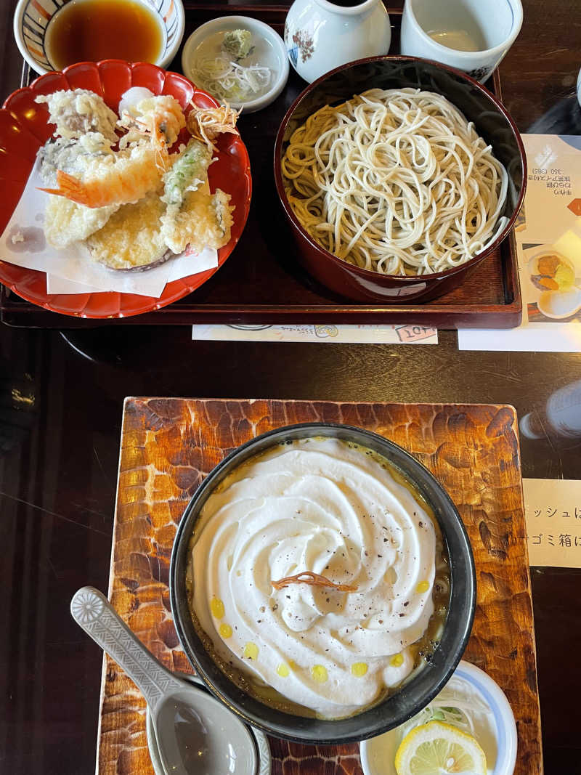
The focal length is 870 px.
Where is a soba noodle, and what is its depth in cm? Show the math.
Location: (395, 183)
Opposite edges: (285, 153), (502, 209)
Size in pixels = √((502 − 285)² + (209 − 153)²) = 224 px
Physical size ≈ 15.1 cm
Depth = focal length × physical size / size in pixels = 870 × 15.1 / 224 = 58.6 cm
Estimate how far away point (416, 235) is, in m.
0.578
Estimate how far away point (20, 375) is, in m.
0.585
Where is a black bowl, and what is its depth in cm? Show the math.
Location: (407, 692)
Opposite edges: (323, 743), (348, 427)
Size in pixels = √((348 − 323)² + (743 − 427)²) = 317 px
Physical size ≈ 16.3 cm
Depth = focal length × physical size / size in pixels = 870 × 16.3 / 317 = 44.7 cm
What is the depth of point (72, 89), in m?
0.573
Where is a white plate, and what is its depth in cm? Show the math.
Location: (259, 56)
Opposite edges: (193, 32), (287, 74)
Size in pixels = √((287 − 193)² + (74 − 32)²) = 103 px
Physical size ≈ 7.4 cm
Depth = focal length × physical size / size in pixels = 870 × 7.4 / 103 = 62.5 cm
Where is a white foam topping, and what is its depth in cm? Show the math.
Location: (329, 543)
Opposite edges: (282, 446), (350, 713)
Size in pixels = √((350 − 282)² + (713 − 446)²) = 276 px
Physical size ≈ 14.5 cm
Depth = focal length × physical size / size in pixels = 870 × 14.5 / 276 = 45.7 cm
